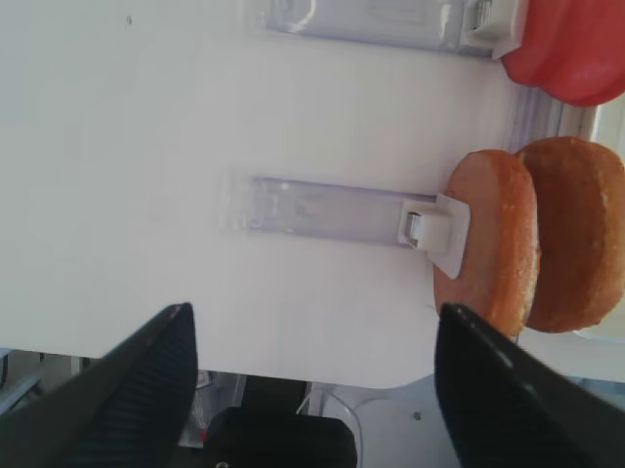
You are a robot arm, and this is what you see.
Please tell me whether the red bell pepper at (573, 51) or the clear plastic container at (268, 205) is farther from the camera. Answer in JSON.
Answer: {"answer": "clear plastic container"}
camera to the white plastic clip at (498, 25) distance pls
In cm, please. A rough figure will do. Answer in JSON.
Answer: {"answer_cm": 24}
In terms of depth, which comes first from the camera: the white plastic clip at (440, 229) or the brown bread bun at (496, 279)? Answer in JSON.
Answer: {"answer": "brown bread bun"}
